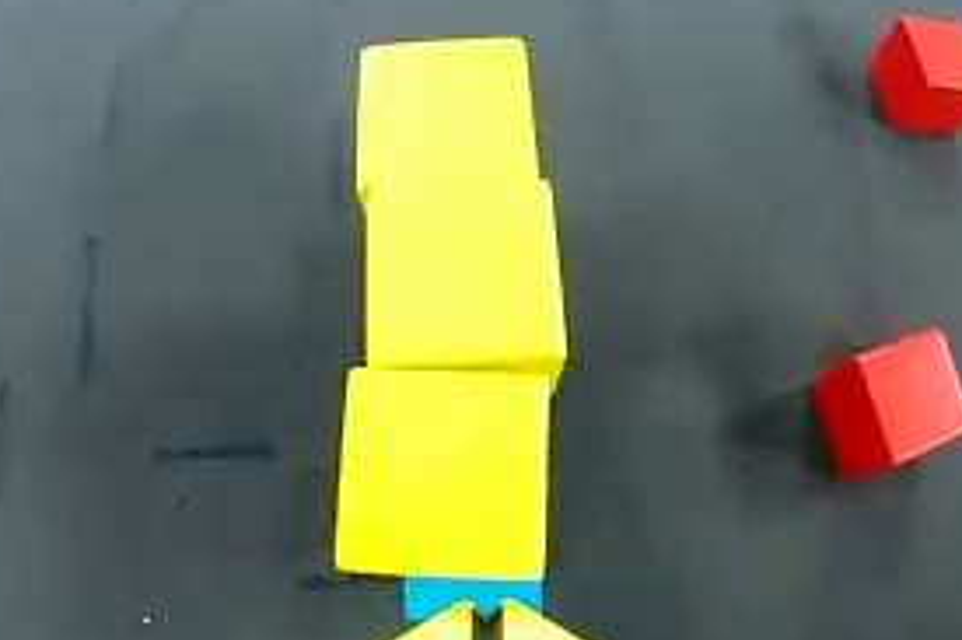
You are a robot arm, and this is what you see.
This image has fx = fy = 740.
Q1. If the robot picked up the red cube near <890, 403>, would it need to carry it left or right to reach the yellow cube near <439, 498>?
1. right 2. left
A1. 2

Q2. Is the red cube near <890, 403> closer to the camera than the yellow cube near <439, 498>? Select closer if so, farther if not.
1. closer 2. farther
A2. 2

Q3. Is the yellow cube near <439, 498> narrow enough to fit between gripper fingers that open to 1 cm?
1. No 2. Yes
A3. 1

